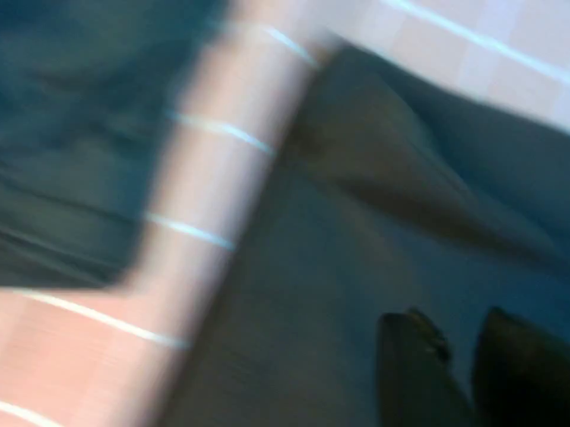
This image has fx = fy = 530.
For point (x=222, y=167) versus point (x=515, y=75), the deeper object is point (x=515, y=75).
Looking at point (x=18, y=64) and point (x=513, y=122), the camera sits closer to point (x=18, y=64).
The depth of point (x=451, y=302) is 0.217 meters.
distance from point (x=18, y=64) to point (x=513, y=122) is roughly 0.186 meters
Point (x=414, y=123) appears at a camera distance of 0.212 meters.
